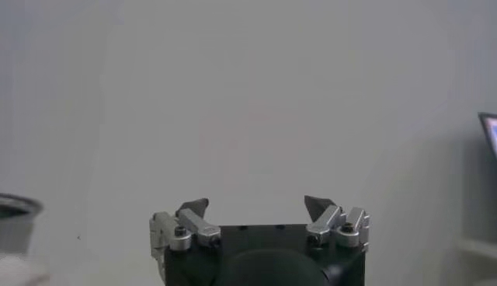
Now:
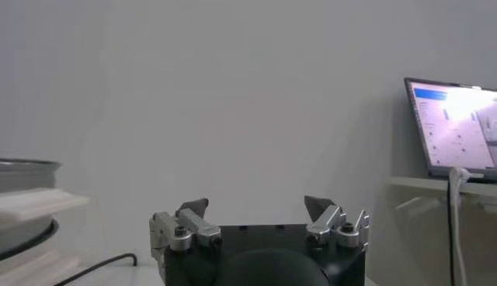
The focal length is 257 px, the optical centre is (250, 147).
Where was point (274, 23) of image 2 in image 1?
[317, 48]
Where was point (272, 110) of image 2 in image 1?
[312, 146]
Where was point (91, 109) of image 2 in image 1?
[112, 137]
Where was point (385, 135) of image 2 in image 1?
[454, 183]
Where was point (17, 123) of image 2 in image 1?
[38, 148]
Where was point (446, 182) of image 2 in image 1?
out of view
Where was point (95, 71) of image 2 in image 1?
[120, 96]
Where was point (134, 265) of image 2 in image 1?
out of view
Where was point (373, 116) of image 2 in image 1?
[437, 158]
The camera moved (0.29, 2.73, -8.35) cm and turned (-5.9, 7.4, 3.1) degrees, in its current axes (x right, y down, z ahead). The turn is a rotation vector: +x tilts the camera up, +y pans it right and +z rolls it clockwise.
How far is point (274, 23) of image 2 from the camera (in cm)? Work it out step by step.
Same point in image 1: (317, 48)
Lens distortion: small
Corrected for the turn = (317, 48) rotated by (5.9, -7.4, -3.1) degrees = (279, 16)
Disparity in y = 16 - 23 = -7 px, too small to triangulate
Depth by eye: about 63.8 cm
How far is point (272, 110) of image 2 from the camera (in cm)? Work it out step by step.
Same point in image 1: (312, 146)
Lens distortion: small
Corrected for the turn = (312, 146) rotated by (5.9, -7.4, -3.1) degrees = (277, 117)
Disparity in y = 117 - 110 = 7 px, too small to triangulate
Depth by eye: about 62.3 cm
